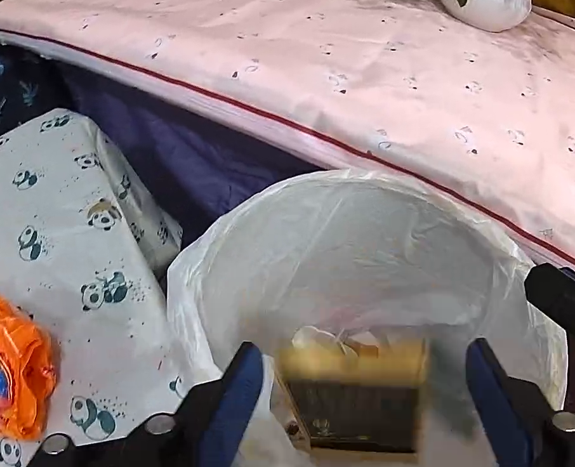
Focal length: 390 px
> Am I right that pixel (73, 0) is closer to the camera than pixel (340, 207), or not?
nope
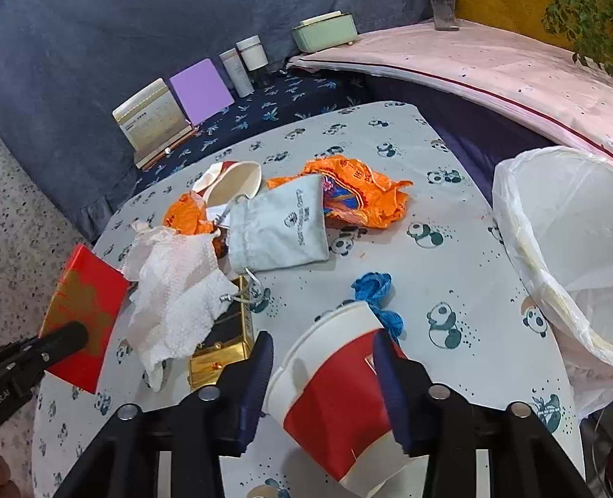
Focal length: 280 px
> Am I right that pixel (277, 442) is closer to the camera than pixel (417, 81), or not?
yep
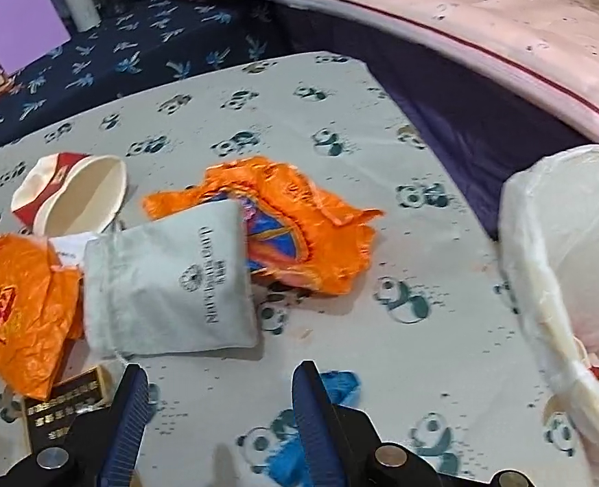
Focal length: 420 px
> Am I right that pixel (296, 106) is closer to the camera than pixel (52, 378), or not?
nope
